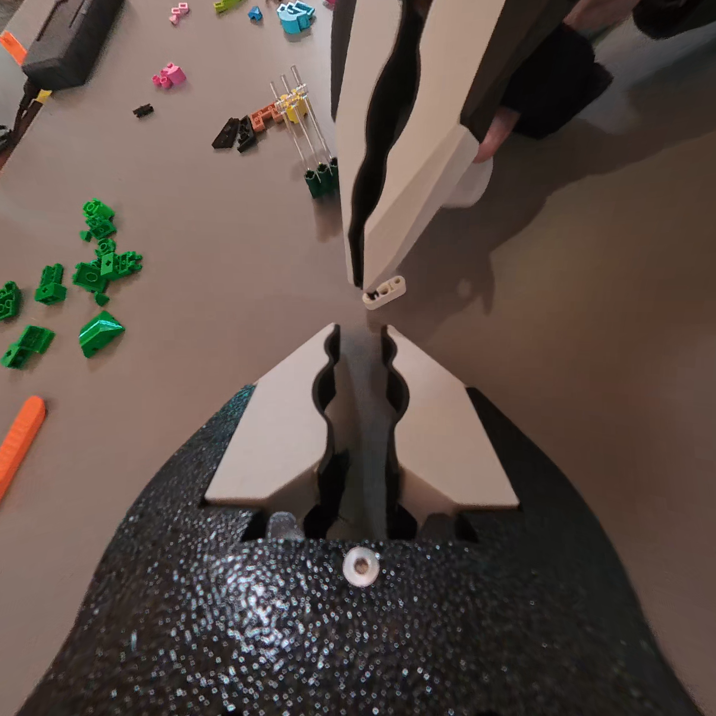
Tell me the distance between the bench at pixel (581, 348) and the small white beam at pixel (383, 296). (in inches) Round it. Just the number.
Answer: 4
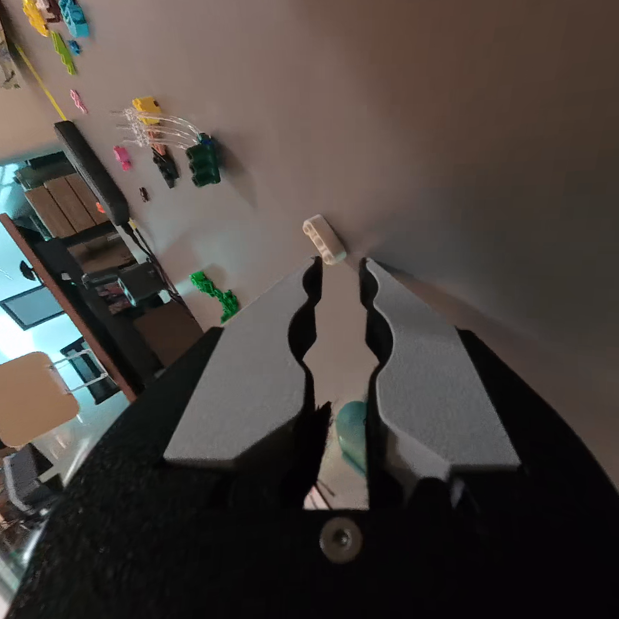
Tell me the distance between the small white brick at pixel (324, 240) and the grey table at pixel (507, 105). (in inches) Round it. Just the number.
Answer: 4
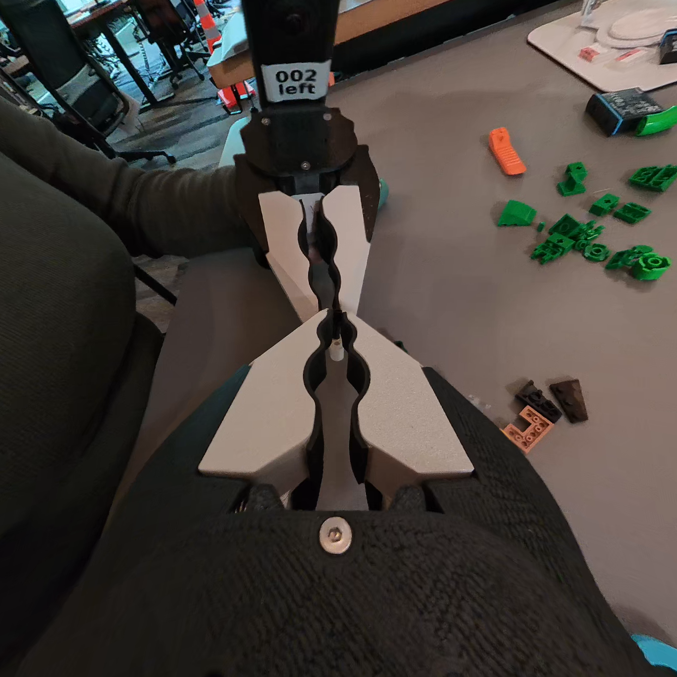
Tell me the distance between the orange separator at pixel (507, 152) and the point at (444, 477). (in inches) Round it. Just the number.
Answer: 14
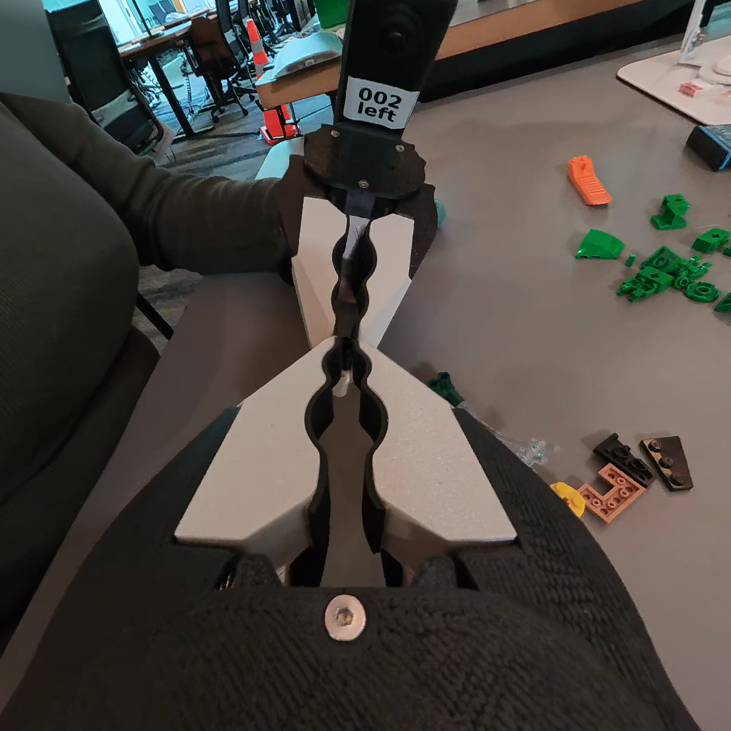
Tell me the distance between the point at (595, 263) and the point at (206, 689). (in inches) Round it. Just the number.
Answer: 12
